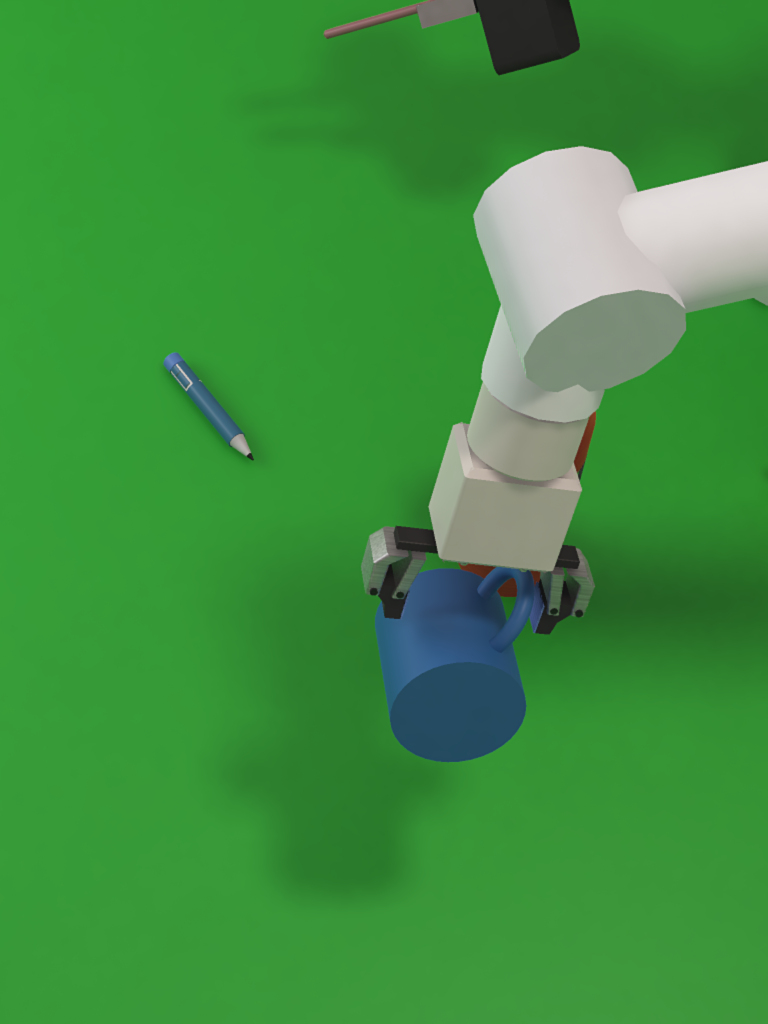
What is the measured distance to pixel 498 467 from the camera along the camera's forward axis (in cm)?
103.6

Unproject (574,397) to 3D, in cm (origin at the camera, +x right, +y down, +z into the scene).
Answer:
(9.6, -5.8, 100.4)

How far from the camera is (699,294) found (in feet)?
3.176

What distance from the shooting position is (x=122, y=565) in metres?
1.439

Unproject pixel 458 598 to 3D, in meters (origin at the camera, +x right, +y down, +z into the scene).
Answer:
(0.043, 0.050, 1.139)

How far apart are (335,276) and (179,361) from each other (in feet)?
0.507

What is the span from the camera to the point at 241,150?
1647 mm

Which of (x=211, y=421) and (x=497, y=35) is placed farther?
(x=211, y=421)

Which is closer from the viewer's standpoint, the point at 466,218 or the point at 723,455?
the point at 723,455

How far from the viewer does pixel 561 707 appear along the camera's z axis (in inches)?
55.14

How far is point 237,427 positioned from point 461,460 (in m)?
0.468

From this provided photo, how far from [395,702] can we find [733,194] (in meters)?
0.342

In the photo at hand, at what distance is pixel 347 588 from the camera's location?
1.440 meters

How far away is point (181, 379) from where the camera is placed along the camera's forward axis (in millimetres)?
1511

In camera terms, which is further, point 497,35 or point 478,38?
point 478,38

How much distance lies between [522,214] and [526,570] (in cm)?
21.2

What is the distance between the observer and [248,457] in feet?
4.867
